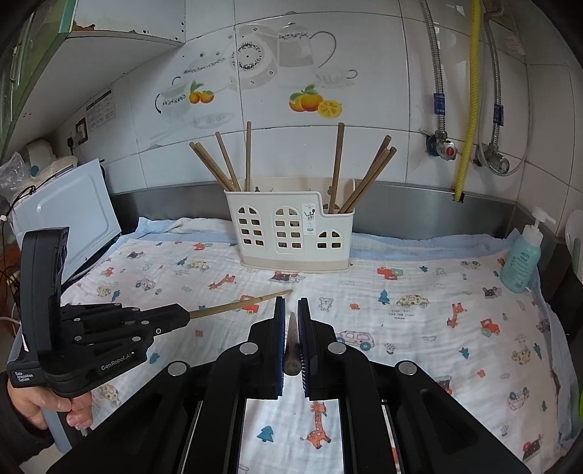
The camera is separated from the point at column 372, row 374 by 2.5 in.
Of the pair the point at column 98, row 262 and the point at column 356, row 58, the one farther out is the point at column 98, row 262.
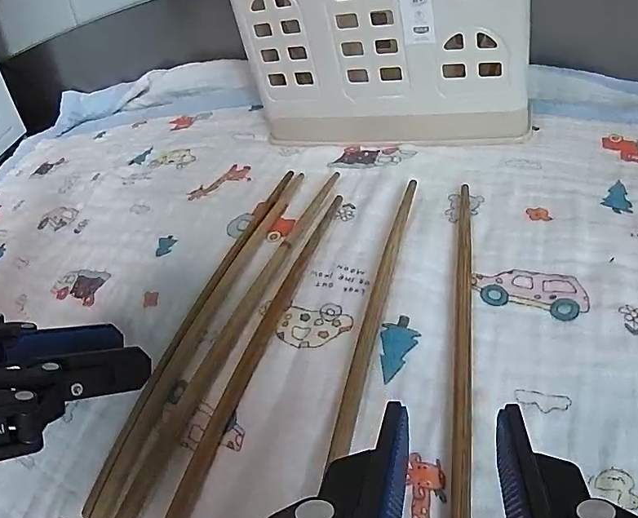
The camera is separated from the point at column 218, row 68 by 18.7 in.
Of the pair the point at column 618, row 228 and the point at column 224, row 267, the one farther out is the point at column 224, row 267.
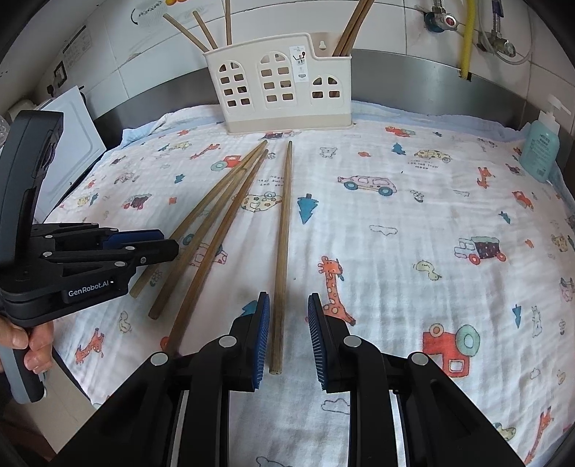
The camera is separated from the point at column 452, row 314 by 4.3 in.
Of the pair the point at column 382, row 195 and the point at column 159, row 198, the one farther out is the point at column 159, row 198.
